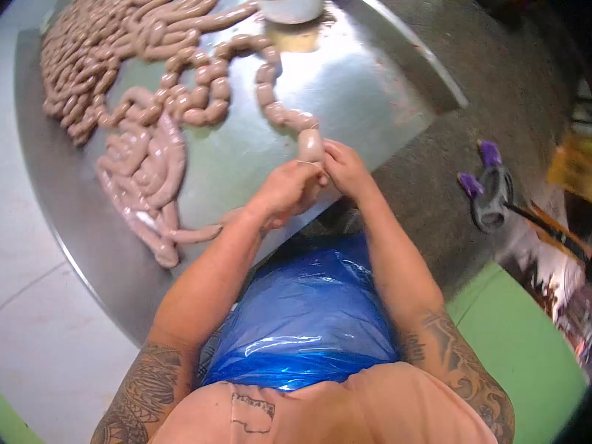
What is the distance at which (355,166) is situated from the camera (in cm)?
34.4

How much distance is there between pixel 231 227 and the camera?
0.296 meters

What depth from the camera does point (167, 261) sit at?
1.845 ft

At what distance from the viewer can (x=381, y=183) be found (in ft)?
4.152

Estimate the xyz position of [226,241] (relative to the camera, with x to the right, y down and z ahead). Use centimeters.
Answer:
(-9.2, 2.6, 29.1)

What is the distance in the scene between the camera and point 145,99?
0.433 meters

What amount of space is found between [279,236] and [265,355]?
33.5 cm

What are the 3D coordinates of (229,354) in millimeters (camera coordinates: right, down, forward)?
(-75, 155, 224)

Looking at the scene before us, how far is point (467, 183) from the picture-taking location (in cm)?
113.2

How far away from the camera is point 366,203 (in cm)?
35.4

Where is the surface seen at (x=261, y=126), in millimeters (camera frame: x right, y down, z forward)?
(-71, -207, 457)

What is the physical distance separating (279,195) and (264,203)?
23 mm

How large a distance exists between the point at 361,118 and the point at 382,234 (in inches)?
9.85

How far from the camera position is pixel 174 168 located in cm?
48.5

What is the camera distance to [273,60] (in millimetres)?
378
